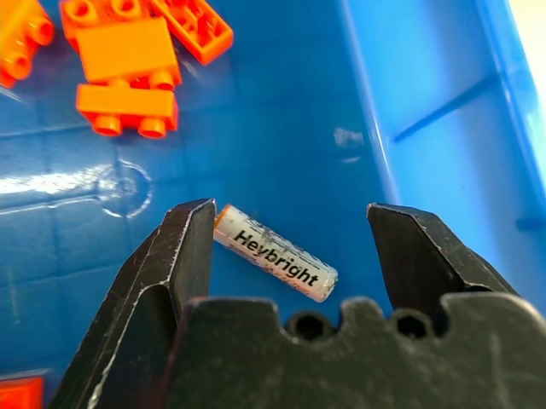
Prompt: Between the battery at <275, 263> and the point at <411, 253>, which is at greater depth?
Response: battery at <275, 263>

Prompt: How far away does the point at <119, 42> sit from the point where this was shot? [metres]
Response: 0.118

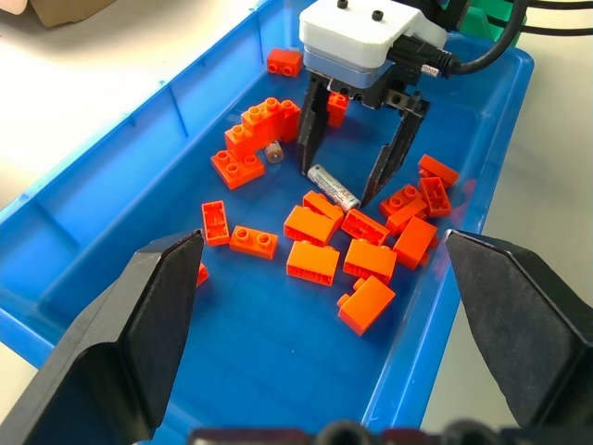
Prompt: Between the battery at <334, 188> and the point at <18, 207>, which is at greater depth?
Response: battery at <334, 188>

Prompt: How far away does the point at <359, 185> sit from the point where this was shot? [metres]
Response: 0.271

